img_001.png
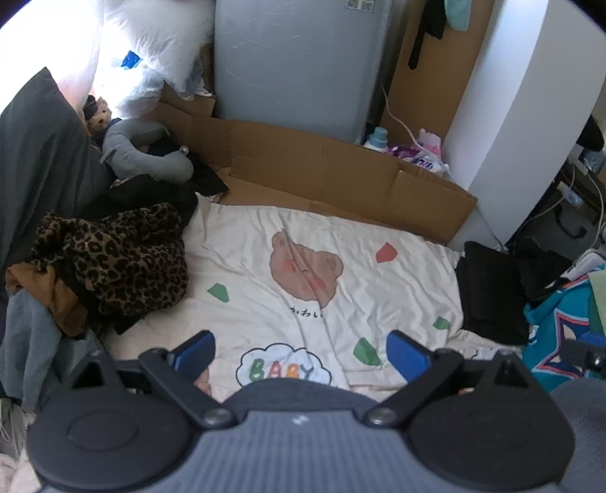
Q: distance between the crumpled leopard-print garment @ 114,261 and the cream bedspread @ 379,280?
58.1cm
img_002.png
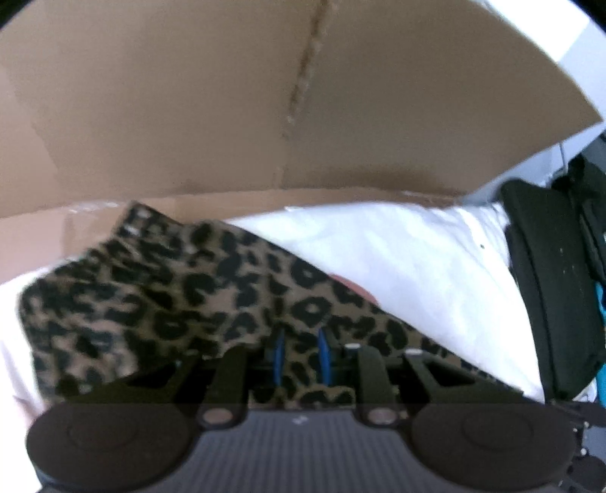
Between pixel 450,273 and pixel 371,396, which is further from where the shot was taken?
pixel 450,273
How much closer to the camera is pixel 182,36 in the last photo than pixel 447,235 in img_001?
68.5cm
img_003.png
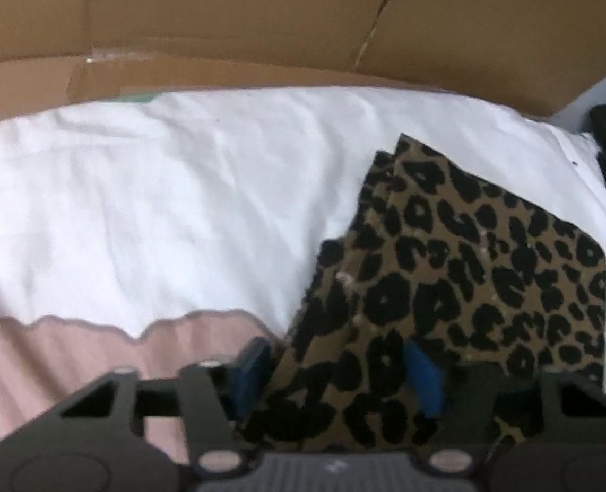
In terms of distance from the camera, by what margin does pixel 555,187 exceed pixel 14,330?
14.1cm
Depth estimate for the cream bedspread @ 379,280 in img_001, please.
67.1cm
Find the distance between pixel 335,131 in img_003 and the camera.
24.9cm
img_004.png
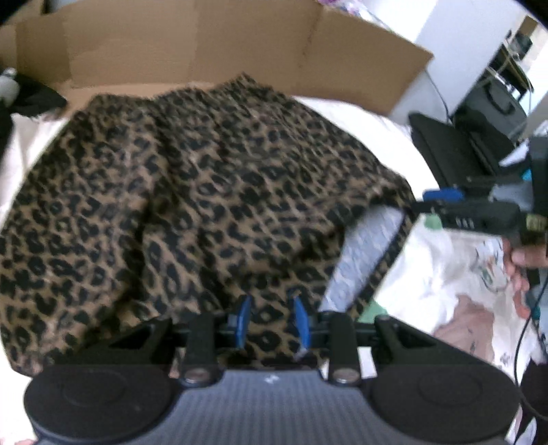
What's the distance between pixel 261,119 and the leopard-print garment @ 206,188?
14.1cm
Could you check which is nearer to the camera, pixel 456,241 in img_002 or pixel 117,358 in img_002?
pixel 117,358 in img_002
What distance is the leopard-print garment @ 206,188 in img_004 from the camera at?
23.8cm
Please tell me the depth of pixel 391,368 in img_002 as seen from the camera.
8.4cm
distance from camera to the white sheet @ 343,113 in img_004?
41.9cm
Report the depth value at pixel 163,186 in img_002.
21.3cm
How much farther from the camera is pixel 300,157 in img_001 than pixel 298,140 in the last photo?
47.8cm
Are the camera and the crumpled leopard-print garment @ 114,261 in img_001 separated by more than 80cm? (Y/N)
N
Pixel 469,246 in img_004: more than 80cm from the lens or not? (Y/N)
N
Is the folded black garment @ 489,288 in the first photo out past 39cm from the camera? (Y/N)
Y
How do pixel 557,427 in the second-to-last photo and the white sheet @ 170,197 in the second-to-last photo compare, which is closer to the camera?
pixel 557,427 in the second-to-last photo
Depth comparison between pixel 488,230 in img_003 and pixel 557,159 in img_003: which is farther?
pixel 557,159 in img_003
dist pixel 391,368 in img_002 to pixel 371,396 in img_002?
2.2cm
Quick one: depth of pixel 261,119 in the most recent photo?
31.5cm
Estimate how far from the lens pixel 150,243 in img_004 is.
19.3cm
